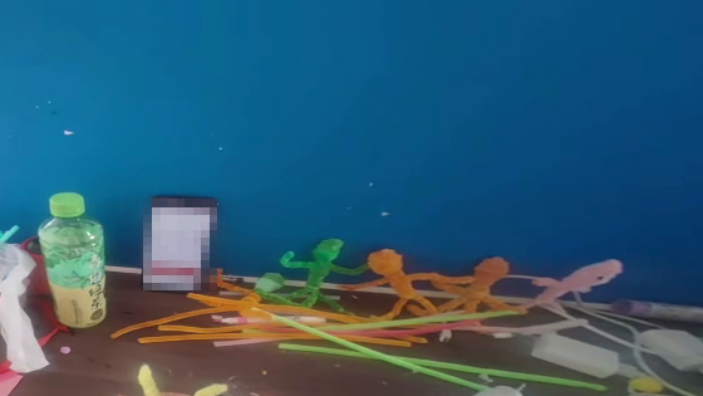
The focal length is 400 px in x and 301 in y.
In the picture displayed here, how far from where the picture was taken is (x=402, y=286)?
1.872 ft

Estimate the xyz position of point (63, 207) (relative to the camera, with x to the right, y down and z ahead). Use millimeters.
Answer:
(-211, -7, 291)

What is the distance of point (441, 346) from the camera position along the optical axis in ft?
1.741

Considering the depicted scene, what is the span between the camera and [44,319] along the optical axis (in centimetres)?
35.6

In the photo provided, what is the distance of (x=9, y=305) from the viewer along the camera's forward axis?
26.8cm

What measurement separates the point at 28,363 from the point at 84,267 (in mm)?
137

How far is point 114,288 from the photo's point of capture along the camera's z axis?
17.39 inches

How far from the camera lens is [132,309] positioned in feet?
1.415

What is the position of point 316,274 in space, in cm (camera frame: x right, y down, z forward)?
(-2.5, 11.5, 54.0)

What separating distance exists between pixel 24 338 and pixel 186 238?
235mm

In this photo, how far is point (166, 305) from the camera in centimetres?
46.3

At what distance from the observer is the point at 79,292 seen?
334 millimetres

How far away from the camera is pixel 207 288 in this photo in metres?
0.503

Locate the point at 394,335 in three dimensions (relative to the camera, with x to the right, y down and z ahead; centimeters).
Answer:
(5.8, 20.0, 51.9)
